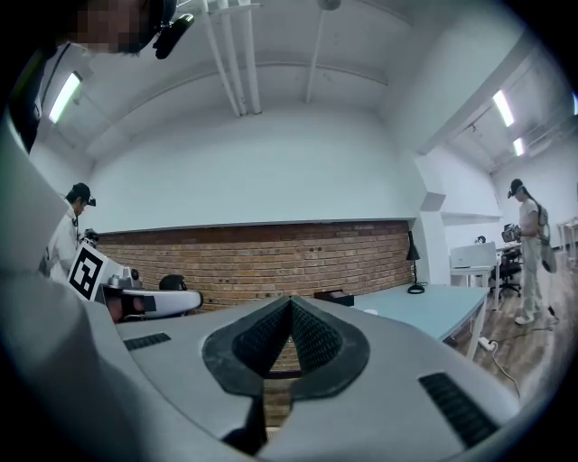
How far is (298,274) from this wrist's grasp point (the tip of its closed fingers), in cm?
104.4

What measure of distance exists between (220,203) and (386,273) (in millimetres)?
1658

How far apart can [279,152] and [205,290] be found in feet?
4.67

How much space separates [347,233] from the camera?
3.924ft

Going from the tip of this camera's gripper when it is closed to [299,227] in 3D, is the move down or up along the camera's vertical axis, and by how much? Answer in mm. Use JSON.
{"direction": "up", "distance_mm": 79}

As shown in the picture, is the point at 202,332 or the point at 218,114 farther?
the point at 218,114

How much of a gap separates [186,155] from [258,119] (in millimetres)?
899

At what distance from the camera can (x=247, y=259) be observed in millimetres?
1103

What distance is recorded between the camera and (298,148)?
1205 millimetres

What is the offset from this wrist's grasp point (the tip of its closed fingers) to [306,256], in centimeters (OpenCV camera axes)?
(14.3, 16.8, 102.8)

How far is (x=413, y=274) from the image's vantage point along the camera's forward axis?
3.729 feet

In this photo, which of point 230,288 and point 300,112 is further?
point 300,112

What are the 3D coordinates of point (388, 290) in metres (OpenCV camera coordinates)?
(0.926, 0.561, 1.057)

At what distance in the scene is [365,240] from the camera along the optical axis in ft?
3.90

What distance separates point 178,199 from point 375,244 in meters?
1.92

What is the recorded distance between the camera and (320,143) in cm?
123.7

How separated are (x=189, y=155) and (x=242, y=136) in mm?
612

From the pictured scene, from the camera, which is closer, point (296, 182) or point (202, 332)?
point (202, 332)

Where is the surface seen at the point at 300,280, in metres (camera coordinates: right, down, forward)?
(0.081, 0.413, 1.091)

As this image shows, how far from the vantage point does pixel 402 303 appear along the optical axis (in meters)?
0.71

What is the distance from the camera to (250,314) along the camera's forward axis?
0.07 m

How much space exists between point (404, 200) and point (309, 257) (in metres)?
1.16

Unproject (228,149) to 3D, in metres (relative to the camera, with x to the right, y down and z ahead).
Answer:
(-0.615, -0.815, 1.169)

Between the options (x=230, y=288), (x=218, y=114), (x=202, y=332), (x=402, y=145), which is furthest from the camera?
(x=218, y=114)

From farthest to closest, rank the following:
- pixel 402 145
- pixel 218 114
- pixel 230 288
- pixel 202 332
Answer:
pixel 218 114, pixel 402 145, pixel 230 288, pixel 202 332

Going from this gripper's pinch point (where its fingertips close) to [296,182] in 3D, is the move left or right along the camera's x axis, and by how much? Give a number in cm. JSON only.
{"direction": "right", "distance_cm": 5.9}

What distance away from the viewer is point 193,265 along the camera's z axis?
106.0 cm
